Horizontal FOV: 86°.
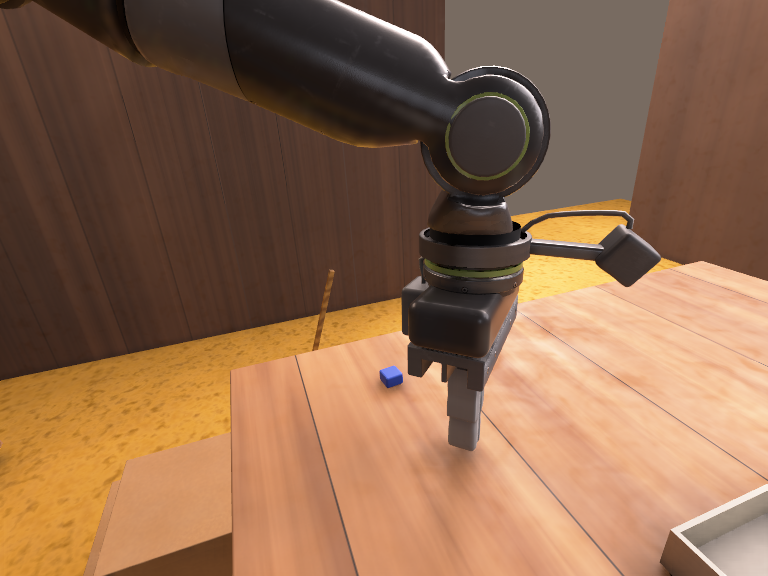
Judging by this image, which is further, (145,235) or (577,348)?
(145,235)

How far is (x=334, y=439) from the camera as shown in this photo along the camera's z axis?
0.338 m

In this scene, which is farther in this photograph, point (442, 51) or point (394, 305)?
point (394, 305)

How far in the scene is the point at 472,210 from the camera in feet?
0.722

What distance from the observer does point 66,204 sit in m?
1.627

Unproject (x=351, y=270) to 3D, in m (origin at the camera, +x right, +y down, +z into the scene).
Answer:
(-0.170, -0.092, 2.147)

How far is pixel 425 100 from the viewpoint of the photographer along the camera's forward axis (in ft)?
0.672

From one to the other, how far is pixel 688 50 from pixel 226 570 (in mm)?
3053

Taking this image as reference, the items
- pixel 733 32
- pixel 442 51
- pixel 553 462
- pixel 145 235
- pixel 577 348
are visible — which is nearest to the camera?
pixel 553 462

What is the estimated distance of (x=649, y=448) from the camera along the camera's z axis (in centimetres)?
31.1

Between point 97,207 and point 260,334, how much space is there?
86.3cm

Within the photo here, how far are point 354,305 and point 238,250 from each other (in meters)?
0.665

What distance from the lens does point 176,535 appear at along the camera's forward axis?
602 mm

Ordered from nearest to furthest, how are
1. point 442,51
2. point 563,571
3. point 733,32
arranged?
point 563,571 < point 442,51 < point 733,32

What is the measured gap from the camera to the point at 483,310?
0.221 m

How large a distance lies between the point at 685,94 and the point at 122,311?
10.331 ft

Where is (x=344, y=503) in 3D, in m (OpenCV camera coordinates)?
(-0.027, 0.149, 0.283)

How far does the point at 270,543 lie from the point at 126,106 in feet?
5.971

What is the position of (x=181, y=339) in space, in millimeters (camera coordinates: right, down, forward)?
(-979, 249, 1982)

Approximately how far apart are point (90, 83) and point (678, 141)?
115.77 inches

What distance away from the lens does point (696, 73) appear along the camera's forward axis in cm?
223.5

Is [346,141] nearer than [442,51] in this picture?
Yes

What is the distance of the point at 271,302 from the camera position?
206.5 centimetres
